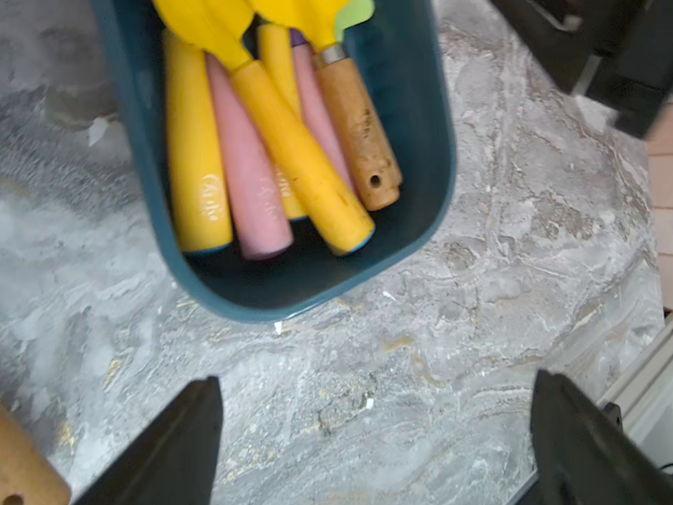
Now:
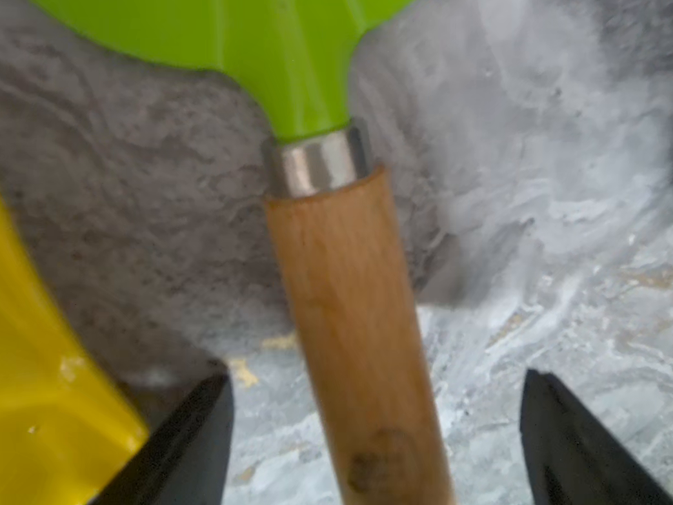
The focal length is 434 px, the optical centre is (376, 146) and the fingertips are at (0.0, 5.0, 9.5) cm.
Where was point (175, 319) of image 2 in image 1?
out of view
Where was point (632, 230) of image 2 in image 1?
[170, 280]
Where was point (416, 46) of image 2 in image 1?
out of view
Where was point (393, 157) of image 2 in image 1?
out of view
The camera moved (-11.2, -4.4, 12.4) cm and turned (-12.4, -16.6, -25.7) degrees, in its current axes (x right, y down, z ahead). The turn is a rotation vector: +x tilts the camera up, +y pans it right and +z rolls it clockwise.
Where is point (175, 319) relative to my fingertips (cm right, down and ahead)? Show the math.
Same point in image 1: out of view, so can't triangulate
Estimated depth ≈ 8.4 cm
Right of the camera ≈ -3.9 cm
Down from the camera ≈ 3.1 cm
From the fingertips = (right, down, depth) - fingertips = (-3.9, 3.1, 8.4) - (0.0, 5.0, 9.5) = (-3.9, -1.9, -1.1) cm
Would the fingertips close on that exact spot? no
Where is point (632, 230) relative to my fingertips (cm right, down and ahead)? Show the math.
Same point in image 1: (170, 280)
Lens distortion: small
Corrected for the turn = (170, 280) rotated by (12.4, 16.6, 25.7) degrees = (295, 113)
Shift in x = 295 - 632 = -337 px
Pixels from centre = 295 - 376 = -81 px
Depth = (focal length · move right - pixels from centre · move ahead) / shift = (434 · (-11.2) - (-81) · 12.4) / (-337) = (-4860.8 - (-1004.4)) / (-337) = -3856.4 / (-337) = 11.4 cm
Right of the camera = (x - centre x) · depth / focal length = (632 - 376) · 11.4 / 434 = 6.7 cm
Down from the camera = (y - centre y) · depth / focal length = (230 - 146) · 11.4 / 434 = 2.2 cm
From the fingertips = (right, down, depth) - fingertips = (6.7, 2.2, 11.4) - (0.0, 5.0, 9.5) = (6.7, -2.8, 1.9) cm
Would the fingertips close on that exact spot? no
